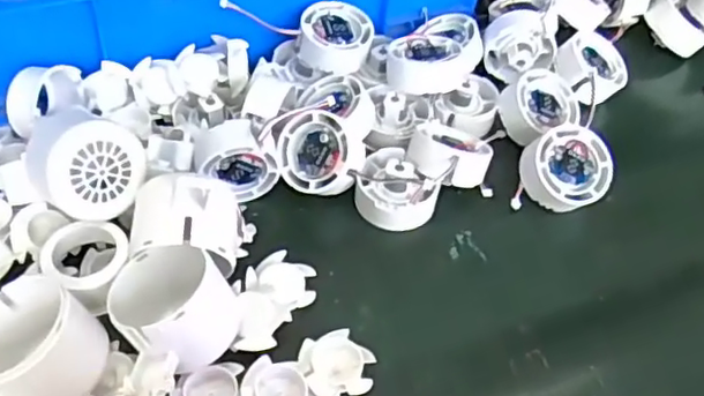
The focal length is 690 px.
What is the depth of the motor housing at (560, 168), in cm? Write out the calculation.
Endpoints: (518, 168), (614, 168)
True span ≈ 6.5 cm
Apparent span = 614 − 518 = 96 px
Depth = focal length × true span / apparent span = 690 × 6.5 / 96 = 46.7 cm
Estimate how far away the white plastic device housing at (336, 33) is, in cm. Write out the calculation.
Endpoints: (298, 37), (373, 36)
True span ≈ 5.7 cm
Apparent span = √((373 − 298)² + (37 − 36)²) = 75 px
Depth = focal length × true span / apparent span = 690 × 5.7 / 75 = 52.4 cm
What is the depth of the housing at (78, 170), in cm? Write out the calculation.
Endpoints: (25, 163), (146, 163)
True span ≈ 7.2 cm
Apparent span = 146 − 25 = 121 px
Depth = focal length × true span / apparent span = 690 × 7.2 / 121 = 41.1 cm
